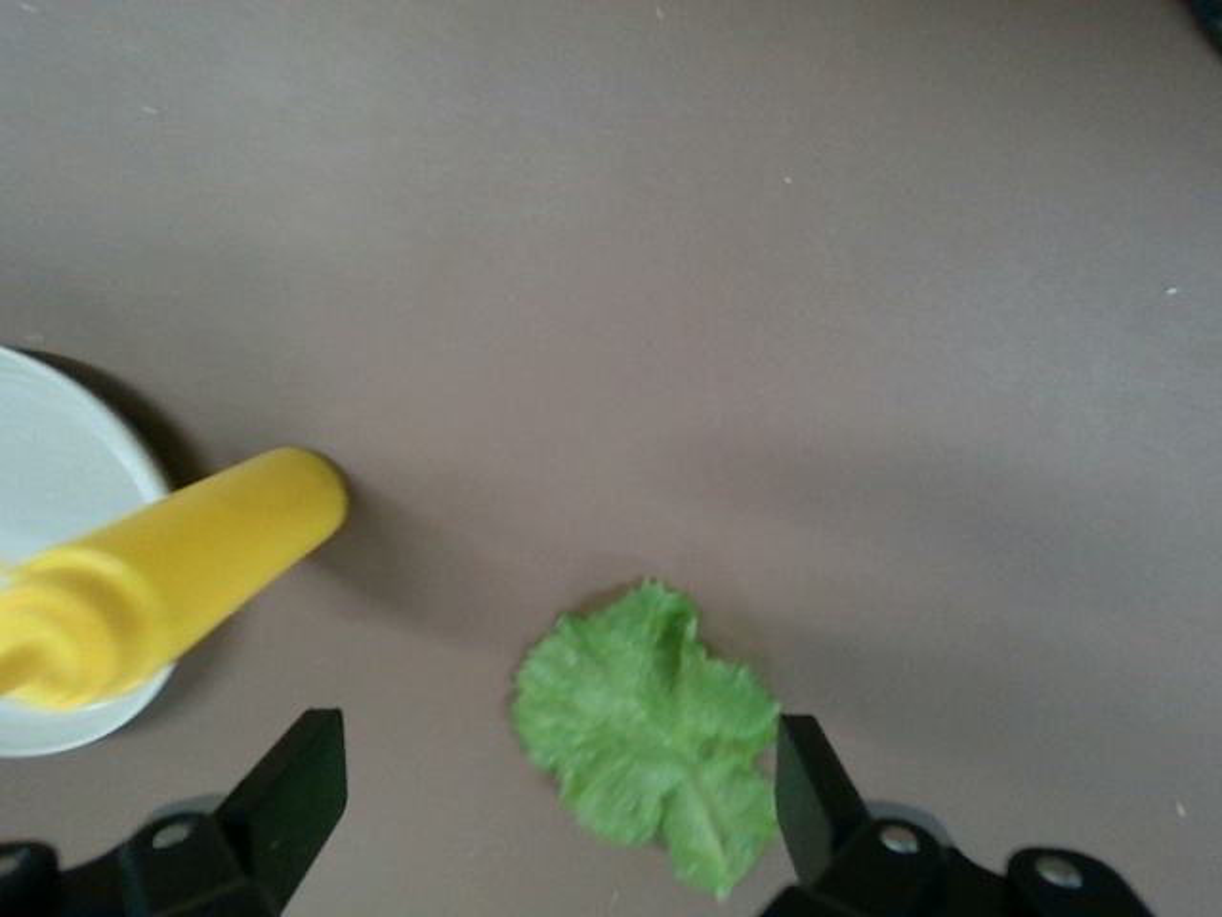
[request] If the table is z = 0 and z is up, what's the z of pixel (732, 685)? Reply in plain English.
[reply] Pixel (732, 685) is 0.8 inches above the table.
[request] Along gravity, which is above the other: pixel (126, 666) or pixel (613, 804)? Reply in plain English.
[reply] Of pixel (126, 666) and pixel (613, 804), pixel (126, 666) is higher.
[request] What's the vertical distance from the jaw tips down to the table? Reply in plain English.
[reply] The fingertips are 7.0 inches off the table.
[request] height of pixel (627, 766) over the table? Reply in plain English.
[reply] Relative to the table, the height of pixel (627, 766) is 0.6 inches.
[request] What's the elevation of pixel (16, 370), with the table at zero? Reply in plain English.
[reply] Relative to the table, the height of pixel (16, 370) is 0.6 inches.
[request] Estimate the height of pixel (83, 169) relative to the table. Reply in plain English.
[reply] Pixel (83, 169) is 0.0 inches above the table.
